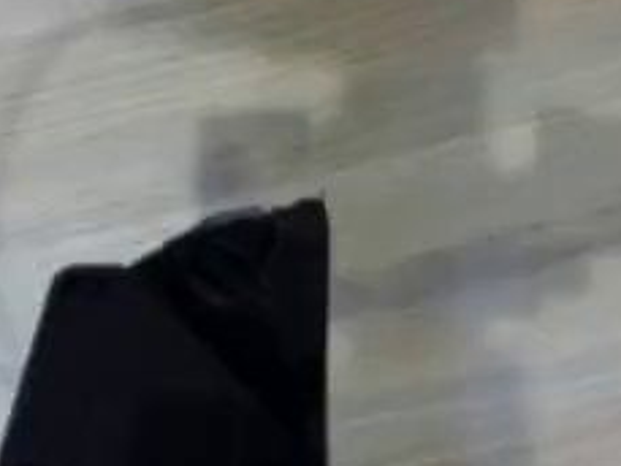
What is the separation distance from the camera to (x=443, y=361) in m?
0.456

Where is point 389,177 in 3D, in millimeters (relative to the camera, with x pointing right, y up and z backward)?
(35, 25, -441)

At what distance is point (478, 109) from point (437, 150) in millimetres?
26

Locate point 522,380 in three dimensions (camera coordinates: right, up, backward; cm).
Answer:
(9.7, -6.7, -45.8)

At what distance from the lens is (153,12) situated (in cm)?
42.6

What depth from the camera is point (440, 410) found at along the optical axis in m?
0.459

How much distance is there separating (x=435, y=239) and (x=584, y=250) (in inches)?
2.70

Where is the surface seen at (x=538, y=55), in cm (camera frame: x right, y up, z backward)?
(10.2, 7.9, -43.4)

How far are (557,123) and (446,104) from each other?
51 millimetres

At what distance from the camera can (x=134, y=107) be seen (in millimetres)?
433

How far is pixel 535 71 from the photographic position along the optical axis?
0.435 m

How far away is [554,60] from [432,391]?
160mm

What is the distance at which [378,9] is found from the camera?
0.429 m

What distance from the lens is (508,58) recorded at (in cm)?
43.4

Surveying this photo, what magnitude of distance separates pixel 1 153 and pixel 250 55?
11.8cm

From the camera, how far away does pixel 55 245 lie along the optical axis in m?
0.442

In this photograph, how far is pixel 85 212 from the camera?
44.0cm
